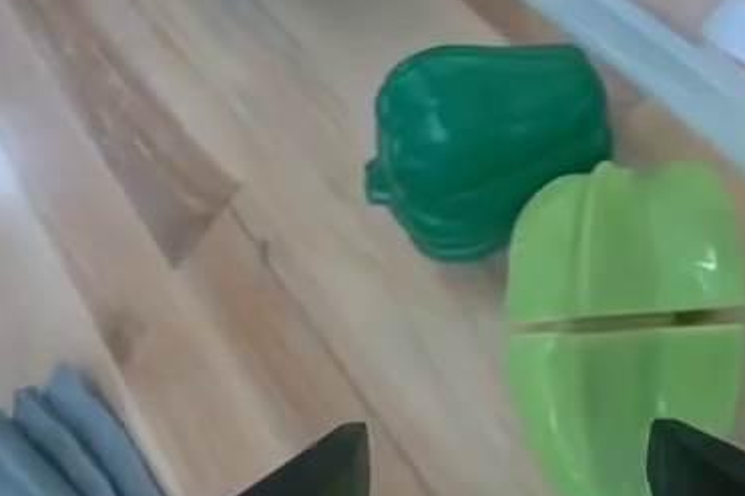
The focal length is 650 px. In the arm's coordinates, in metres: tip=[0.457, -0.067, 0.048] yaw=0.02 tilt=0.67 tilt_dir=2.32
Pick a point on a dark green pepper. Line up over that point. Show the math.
Dark green pepper: pixel (486, 147)
Where the gripper would land: (558, 437)
Gap right in the picture ≈ -0.014 m
Gap up in the picture ≈ 0.061 m
Picture right, in the arm's axes = (cos(yaw), sin(yaw)) = (cos(0.02), sin(0.02)) = (1.000, 0.020)
Picture up, in the arm's axes = (-sin(yaw), cos(yaw)) = (-0.020, 1.000)
Move = gap right × picture right + gap up × picture up = -0.014 × (1.000, 0.020) + 0.061 × (-0.020, 1.000) = (-0.015, 0.061) m
New position = tip + move = (0.457, -0.067) + (-0.015, 0.061) = (0.442, -0.006) m
Distance to move = √((-0.015)² + 0.061²) = 0.063 m
Lined up already (within 0.02 m)? 0.063 ≥ 0.02, so no
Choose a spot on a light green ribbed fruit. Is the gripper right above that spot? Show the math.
Light green ribbed fruit: pixel (627, 340)
Where the gripper would land: (558, 437)
Gap right in the picture ≈ 0.013 m
Gap up in the picture ≈ 0.019 m
Picture right, in the arm's axes = (cos(yaw), sin(yaw)) = (cos(0.02), sin(0.02)) = (1.000, 0.020)
Picture up, in the arm's axes = (-sin(yaw), cos(yaw)) = (-0.020, 1.000)
Move = gap right × picture right + gap up × picture up = 0.013 × (1.000, 0.020) + 0.019 × (-0.020, 1.000) = (0.013, 0.019) m
New position = tip + move = (0.457, -0.067) + (0.013, 0.019) = (0.470, -0.048) m
Distance to move = √(0.013² + 0.019²) = 0.023 m
Lined up (within 0.02 m)? 0.023 ≥ 0.02, so no
